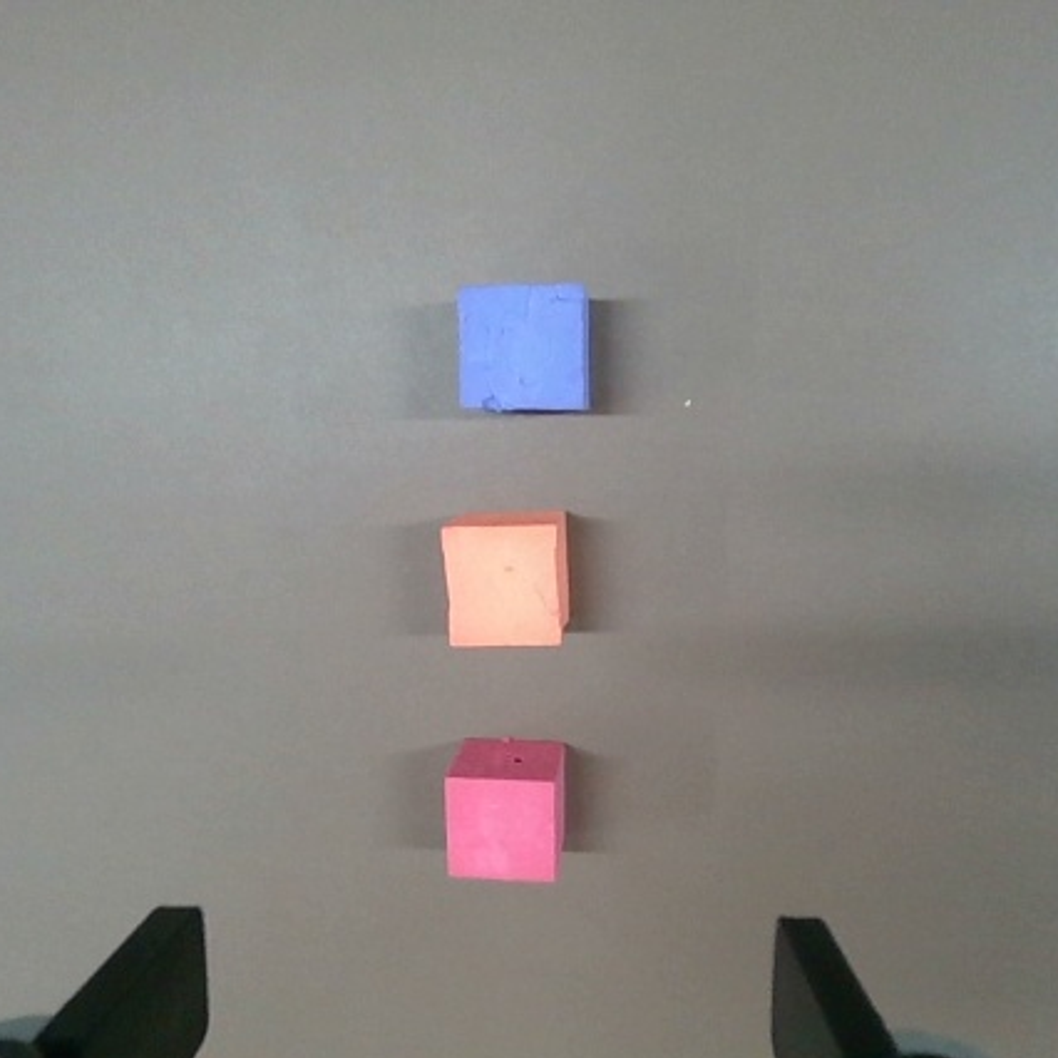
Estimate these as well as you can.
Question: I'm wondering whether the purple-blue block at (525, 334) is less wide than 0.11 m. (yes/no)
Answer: Yes.

